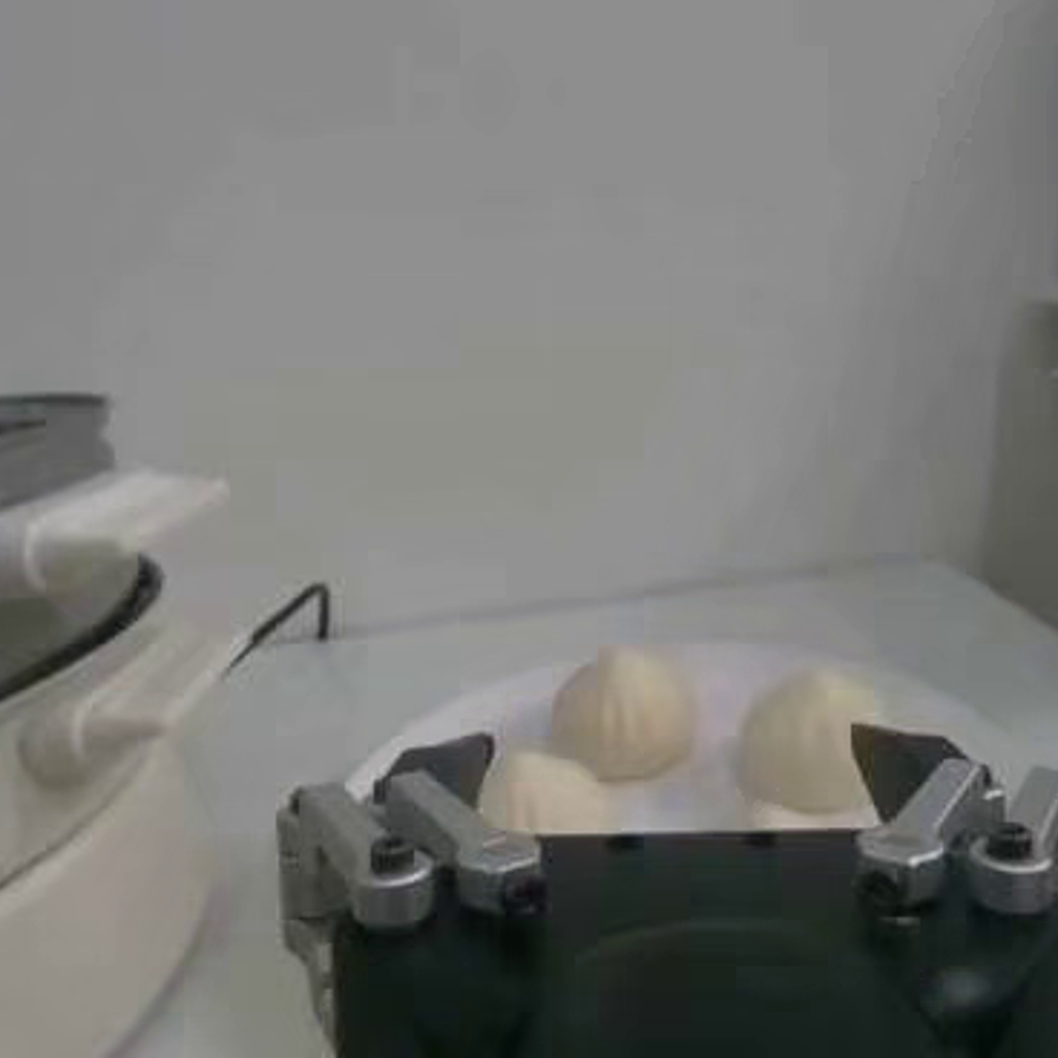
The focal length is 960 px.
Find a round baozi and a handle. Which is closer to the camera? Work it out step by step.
Round baozi: pixel (622, 728), depth ≈ 48.8 cm
Handle: pixel (79, 530), depth ≈ 28.9 cm
Comparison: 28.9 < 48.8
Closer to the camera: handle
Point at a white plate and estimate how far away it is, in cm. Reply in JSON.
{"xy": [691, 797], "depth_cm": 47.0}
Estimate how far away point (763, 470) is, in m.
0.765
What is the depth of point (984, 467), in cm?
80.7
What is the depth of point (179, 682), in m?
0.346
